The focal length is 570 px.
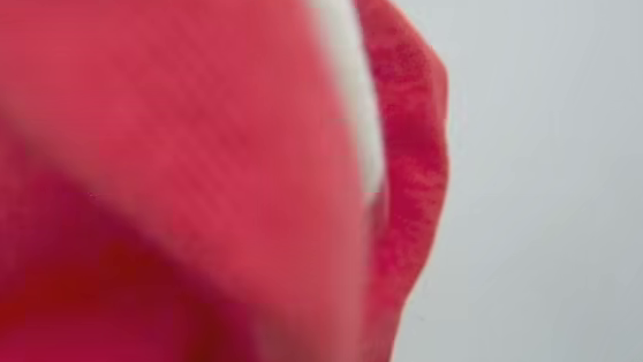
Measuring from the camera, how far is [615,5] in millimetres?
515

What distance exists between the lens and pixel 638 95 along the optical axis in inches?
20.87

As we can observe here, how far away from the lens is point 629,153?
54.9cm

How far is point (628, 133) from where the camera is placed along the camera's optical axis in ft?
1.782

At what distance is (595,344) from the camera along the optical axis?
24.40 inches

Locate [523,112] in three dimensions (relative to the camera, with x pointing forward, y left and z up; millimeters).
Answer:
(569, -172, 58)

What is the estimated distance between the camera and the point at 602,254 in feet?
1.925

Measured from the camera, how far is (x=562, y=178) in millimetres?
576

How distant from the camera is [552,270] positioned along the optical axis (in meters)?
0.611

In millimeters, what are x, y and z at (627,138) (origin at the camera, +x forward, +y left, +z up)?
(545, -245, 32)

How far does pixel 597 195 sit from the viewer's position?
57.0 cm

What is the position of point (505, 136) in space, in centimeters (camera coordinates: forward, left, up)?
(58.3, -16.2, 3.8)
